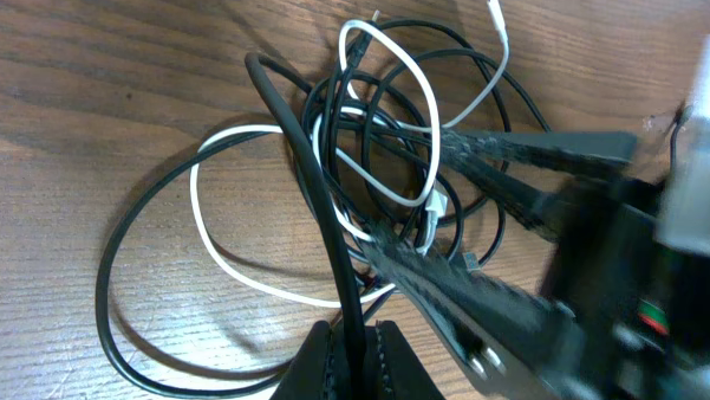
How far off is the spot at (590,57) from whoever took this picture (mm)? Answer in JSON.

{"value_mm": 341}

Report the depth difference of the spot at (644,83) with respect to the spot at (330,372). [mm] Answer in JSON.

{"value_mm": 309}

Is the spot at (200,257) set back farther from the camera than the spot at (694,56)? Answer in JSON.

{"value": false}

